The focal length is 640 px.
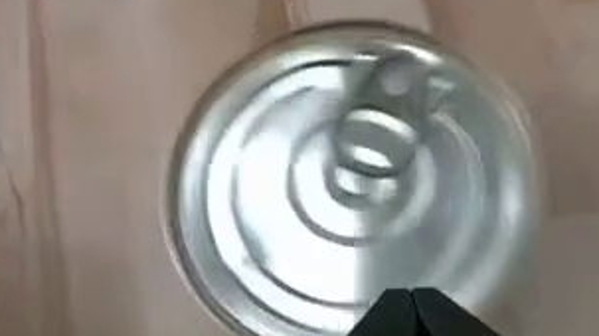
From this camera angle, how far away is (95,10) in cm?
22.8

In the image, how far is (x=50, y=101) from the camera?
0.707 feet

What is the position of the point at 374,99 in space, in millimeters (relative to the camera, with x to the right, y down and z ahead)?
(17, -15, 143)

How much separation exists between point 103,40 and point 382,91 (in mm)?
118

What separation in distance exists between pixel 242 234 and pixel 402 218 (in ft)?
0.12

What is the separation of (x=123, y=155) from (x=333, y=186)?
0.09m

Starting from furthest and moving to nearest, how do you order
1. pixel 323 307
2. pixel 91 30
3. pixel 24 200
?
pixel 91 30, pixel 24 200, pixel 323 307

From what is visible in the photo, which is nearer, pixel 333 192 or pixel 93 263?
pixel 333 192

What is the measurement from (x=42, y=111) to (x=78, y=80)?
1.5 cm

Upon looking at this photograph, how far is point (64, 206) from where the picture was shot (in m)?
0.20

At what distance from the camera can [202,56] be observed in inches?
8.47

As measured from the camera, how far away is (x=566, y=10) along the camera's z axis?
205 millimetres

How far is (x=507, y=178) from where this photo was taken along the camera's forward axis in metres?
0.14

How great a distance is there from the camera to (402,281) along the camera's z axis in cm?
13.4

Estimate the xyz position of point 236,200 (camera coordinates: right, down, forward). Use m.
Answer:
(-0.014, 0.007, 0.144)

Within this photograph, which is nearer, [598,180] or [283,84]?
[283,84]

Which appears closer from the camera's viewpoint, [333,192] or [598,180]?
[333,192]

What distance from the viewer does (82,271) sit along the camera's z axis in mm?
191

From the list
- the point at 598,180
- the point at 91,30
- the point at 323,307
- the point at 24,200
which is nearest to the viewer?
the point at 323,307

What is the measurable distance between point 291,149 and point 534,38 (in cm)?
10.3

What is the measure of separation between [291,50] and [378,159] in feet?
0.11

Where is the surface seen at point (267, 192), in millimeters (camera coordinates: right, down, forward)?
(-7, 6, 144)

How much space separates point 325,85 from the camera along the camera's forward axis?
5.91 inches
